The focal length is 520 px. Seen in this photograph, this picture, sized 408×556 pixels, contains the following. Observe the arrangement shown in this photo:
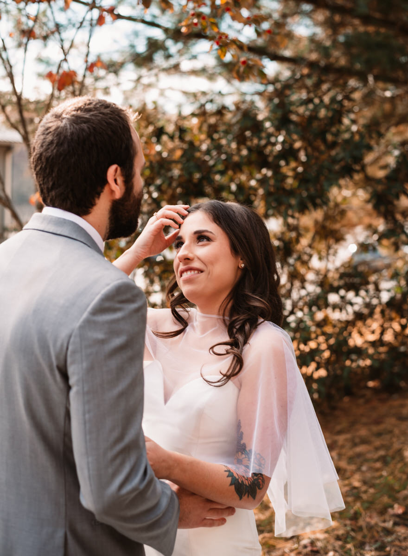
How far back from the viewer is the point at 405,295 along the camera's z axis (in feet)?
17.7

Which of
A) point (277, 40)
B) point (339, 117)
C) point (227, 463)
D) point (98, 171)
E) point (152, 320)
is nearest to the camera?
point (98, 171)

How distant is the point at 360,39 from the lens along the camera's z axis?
234 inches

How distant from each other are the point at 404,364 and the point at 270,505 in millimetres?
2563

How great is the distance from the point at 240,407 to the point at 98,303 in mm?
911

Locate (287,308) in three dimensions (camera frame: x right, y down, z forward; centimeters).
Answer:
(80, 30, 500)

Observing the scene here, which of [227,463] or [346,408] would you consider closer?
[227,463]

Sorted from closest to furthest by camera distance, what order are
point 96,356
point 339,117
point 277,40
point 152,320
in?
point 96,356 < point 152,320 < point 339,117 < point 277,40

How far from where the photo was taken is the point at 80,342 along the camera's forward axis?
1179mm

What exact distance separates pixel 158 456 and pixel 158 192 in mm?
3443

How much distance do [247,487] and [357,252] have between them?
13.6 feet

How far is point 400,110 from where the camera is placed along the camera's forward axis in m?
7.11

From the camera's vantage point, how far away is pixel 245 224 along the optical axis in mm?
2258

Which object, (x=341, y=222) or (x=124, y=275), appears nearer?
(x=124, y=275)

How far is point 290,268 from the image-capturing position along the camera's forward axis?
5.16 meters

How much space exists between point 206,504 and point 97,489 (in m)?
0.62

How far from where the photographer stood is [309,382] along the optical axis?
4.93m

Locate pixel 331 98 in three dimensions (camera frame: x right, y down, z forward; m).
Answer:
(1.15, -1.61, 4.69)

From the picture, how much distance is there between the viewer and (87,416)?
1175 millimetres

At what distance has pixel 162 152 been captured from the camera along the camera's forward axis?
4.75m

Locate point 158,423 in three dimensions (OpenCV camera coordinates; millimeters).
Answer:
(-173, 557, 1998)

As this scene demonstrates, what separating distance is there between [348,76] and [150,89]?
222 centimetres

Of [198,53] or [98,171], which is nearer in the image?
[98,171]
